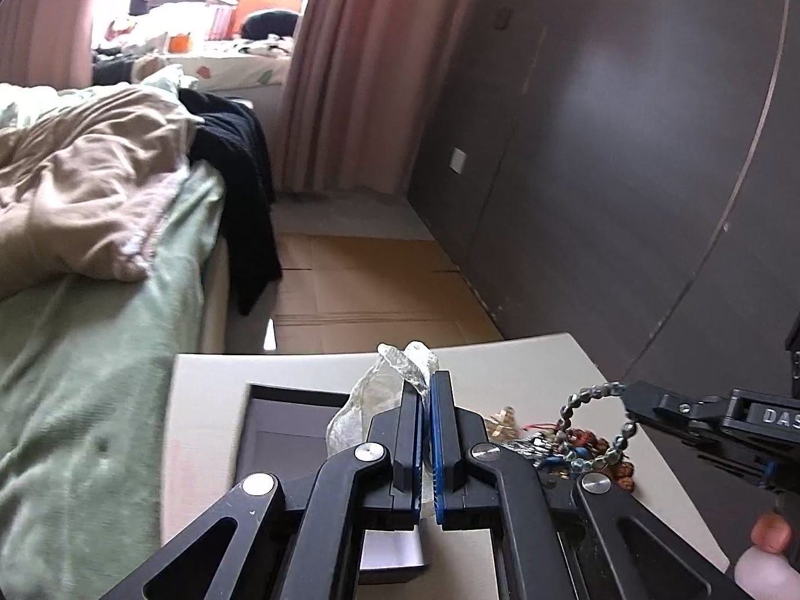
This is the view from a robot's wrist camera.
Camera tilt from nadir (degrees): 52°
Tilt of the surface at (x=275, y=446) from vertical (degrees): 87°
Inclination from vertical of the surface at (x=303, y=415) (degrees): 1°
